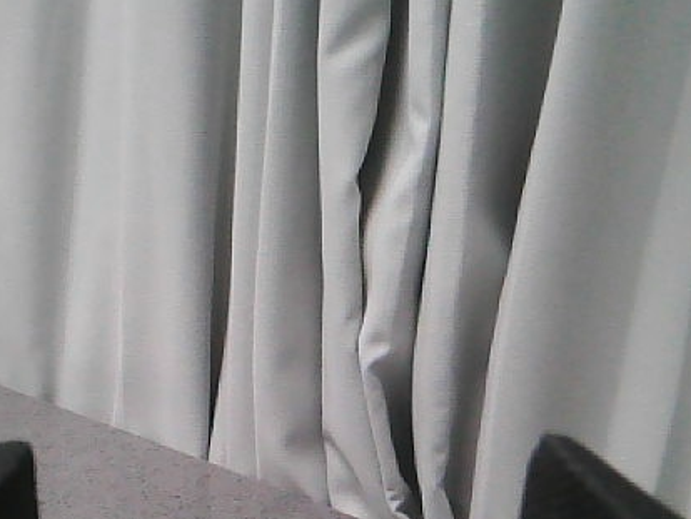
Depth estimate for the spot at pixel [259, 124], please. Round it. 0.60m
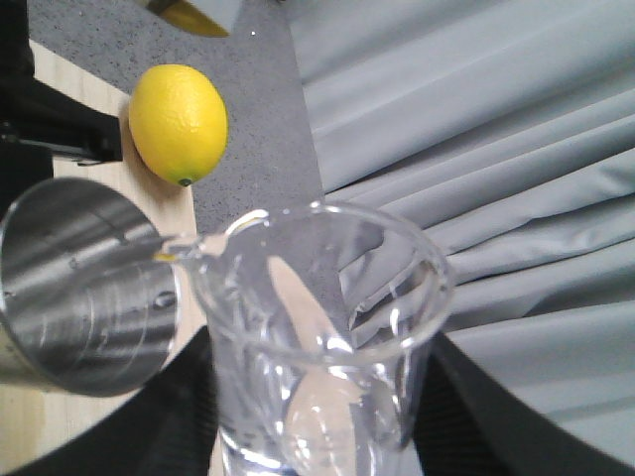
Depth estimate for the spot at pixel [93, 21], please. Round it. 0.37m
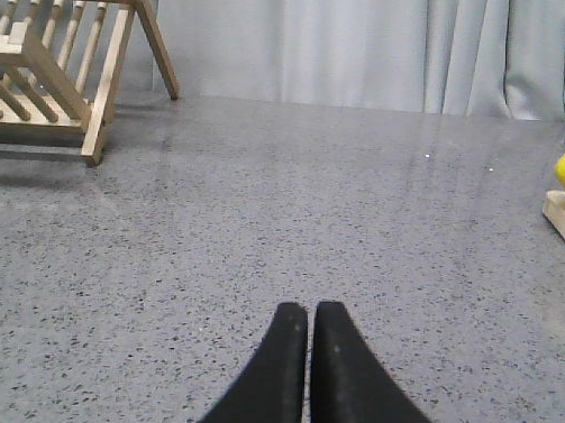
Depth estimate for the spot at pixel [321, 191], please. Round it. 0.46m
